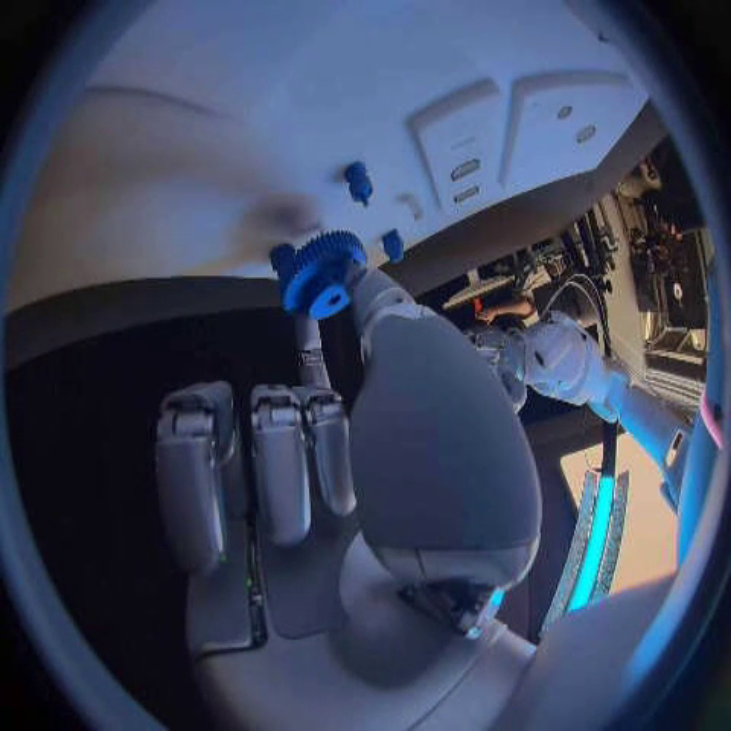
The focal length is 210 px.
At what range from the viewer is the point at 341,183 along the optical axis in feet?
0.35

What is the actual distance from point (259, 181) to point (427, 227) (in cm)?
18.2

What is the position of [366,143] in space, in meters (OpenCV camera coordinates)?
(0.003, -0.094, 0.085)

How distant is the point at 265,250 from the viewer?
14.1 centimetres

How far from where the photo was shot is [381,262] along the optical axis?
0.862 ft

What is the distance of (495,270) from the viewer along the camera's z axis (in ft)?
4.31

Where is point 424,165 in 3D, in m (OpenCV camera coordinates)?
(0.043, -0.109, 0.109)

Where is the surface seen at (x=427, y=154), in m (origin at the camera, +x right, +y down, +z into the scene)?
(0.039, -0.100, 0.092)

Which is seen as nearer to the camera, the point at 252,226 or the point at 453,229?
the point at 252,226

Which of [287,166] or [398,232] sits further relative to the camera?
[398,232]

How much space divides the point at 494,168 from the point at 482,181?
0.048ft

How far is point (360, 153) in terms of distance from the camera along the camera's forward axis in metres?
0.09

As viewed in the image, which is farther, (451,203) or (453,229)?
(453,229)

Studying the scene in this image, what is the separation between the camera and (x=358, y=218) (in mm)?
151

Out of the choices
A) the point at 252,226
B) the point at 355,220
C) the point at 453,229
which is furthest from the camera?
the point at 453,229

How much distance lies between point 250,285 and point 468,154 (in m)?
0.21

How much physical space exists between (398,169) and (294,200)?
68 mm

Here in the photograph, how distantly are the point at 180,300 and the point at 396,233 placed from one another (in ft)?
0.71

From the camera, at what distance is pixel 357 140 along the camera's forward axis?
0.08 m

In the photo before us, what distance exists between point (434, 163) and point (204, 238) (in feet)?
0.49

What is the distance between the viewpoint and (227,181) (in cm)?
7.2

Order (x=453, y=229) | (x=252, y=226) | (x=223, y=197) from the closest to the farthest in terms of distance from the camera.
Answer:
(x=223, y=197) → (x=252, y=226) → (x=453, y=229)

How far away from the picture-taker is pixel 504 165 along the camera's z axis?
0.360 feet
